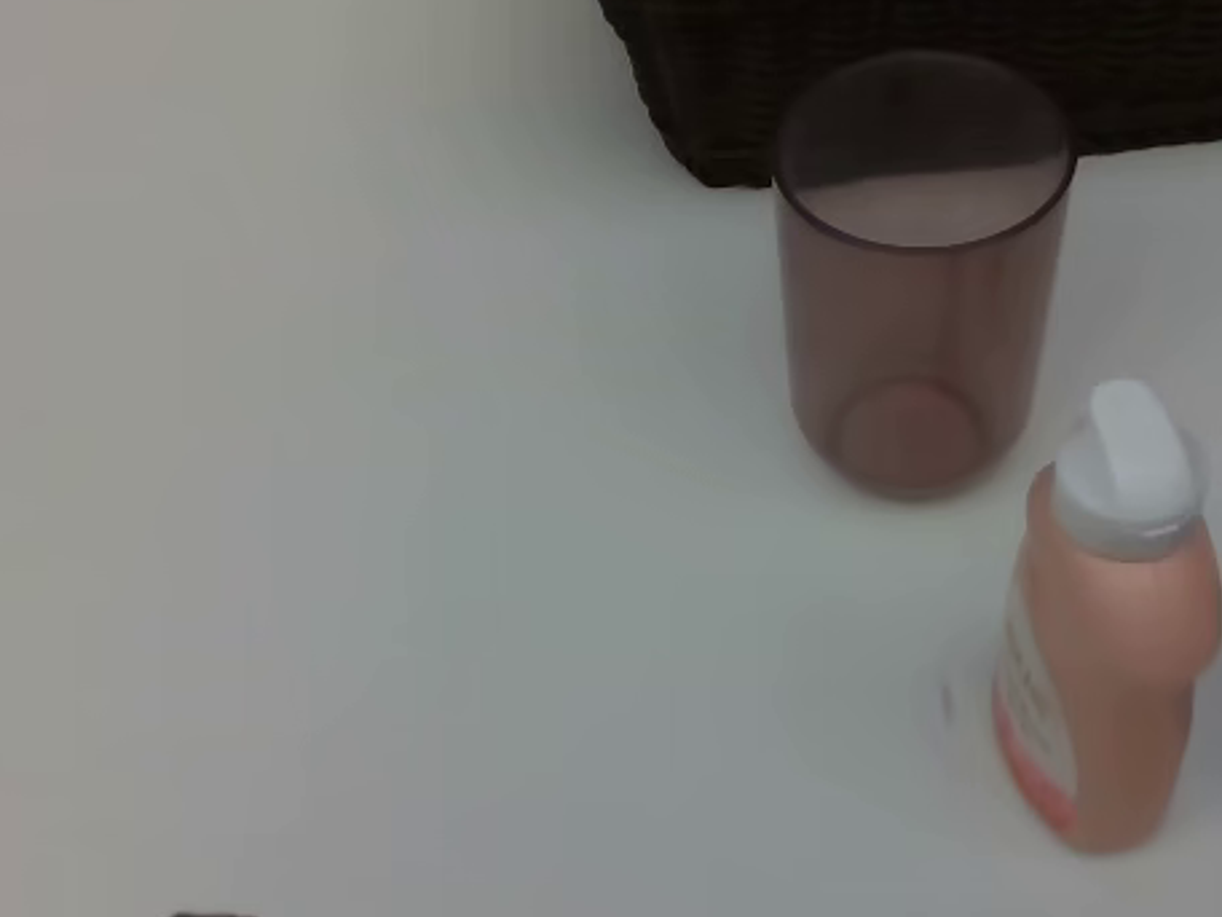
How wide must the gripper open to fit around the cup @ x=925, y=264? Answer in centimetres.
6.7
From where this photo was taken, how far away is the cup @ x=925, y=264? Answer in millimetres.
363
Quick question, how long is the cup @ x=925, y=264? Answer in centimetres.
11.6
